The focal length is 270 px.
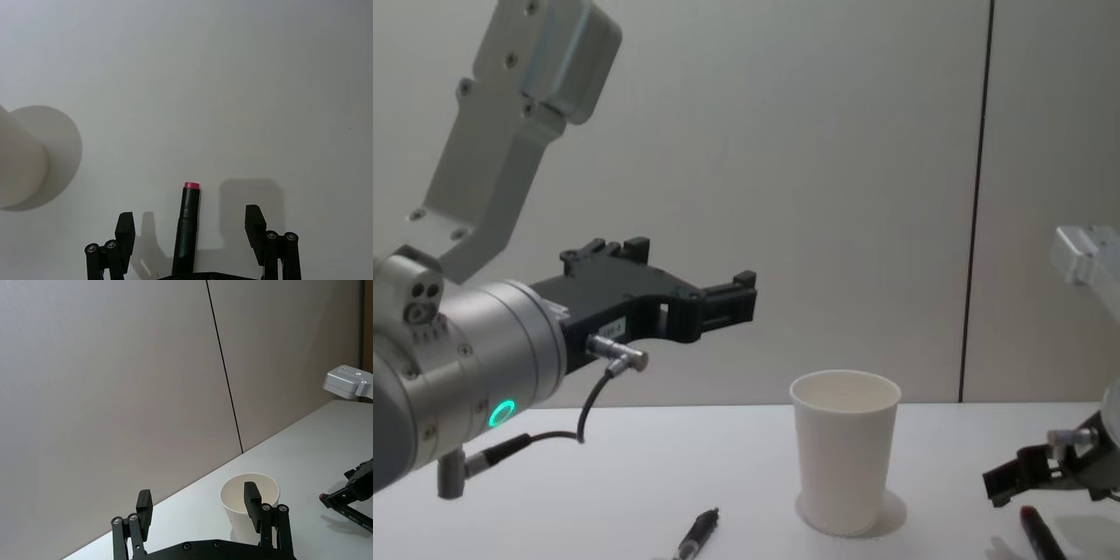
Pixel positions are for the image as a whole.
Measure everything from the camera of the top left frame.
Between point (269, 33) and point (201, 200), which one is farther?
point (269, 33)

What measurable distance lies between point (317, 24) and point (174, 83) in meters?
0.178

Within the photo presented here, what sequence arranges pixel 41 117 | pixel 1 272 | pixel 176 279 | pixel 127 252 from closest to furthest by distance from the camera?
pixel 176 279
pixel 127 252
pixel 1 272
pixel 41 117

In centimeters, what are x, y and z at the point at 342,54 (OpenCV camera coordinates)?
(16.9, -9.3, 29.4)

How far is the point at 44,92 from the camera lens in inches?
10.55

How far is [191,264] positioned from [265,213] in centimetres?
7.8

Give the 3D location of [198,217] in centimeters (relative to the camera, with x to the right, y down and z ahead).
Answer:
(1.0, 6.7, 23.6)

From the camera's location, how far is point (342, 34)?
0.302m

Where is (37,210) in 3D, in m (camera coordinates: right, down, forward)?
(-0.128, 0.061, 0.232)

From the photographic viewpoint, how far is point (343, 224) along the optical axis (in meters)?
0.241

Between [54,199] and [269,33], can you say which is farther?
[269,33]

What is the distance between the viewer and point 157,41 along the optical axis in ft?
0.957

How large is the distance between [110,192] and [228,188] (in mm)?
105

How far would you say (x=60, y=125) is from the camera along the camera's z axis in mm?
255

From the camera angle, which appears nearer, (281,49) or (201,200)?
(201,200)

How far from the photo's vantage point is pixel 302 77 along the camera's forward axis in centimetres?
28.3

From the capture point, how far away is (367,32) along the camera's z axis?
30.4cm

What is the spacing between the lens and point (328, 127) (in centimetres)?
26.7

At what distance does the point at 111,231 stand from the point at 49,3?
26.6 cm

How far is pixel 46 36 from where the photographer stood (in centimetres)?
29.3

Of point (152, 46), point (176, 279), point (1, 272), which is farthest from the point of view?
point (152, 46)

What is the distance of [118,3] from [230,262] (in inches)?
11.58

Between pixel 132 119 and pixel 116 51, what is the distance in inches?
3.17
